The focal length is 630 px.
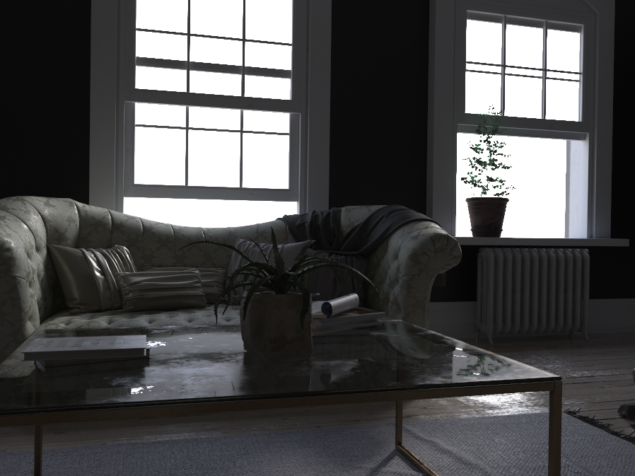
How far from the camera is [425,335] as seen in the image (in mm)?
2287

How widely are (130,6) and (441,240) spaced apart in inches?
116

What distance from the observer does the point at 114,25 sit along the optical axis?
15.4 ft

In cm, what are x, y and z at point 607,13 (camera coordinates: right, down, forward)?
(272, -211, 582)

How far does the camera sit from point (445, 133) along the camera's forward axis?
5.40m

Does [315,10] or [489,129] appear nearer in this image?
[315,10]

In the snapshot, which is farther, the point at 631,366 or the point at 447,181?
the point at 447,181

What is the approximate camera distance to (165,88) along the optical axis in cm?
484

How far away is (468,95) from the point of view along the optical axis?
5.52 meters

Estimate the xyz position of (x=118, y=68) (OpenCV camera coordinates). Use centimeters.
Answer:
(-150, -127, 475)

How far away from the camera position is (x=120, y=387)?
58.6 inches

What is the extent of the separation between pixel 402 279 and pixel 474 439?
1142mm

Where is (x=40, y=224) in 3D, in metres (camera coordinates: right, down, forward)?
(-1.63, -0.08, 3.73)

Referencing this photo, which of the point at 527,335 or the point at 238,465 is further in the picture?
the point at 527,335

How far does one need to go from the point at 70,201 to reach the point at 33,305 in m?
1.00

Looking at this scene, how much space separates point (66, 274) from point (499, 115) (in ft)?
12.6

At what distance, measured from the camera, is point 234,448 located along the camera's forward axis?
269 cm

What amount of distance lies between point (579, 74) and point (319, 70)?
8.34 ft

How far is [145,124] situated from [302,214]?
1418 millimetres

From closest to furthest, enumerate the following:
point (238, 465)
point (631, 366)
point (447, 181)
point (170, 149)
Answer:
point (238, 465) < point (631, 366) < point (170, 149) < point (447, 181)

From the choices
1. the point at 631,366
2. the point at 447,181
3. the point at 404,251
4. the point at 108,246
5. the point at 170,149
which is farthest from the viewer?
the point at 447,181

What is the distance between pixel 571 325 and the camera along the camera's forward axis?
5.47m

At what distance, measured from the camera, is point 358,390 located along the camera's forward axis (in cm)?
150
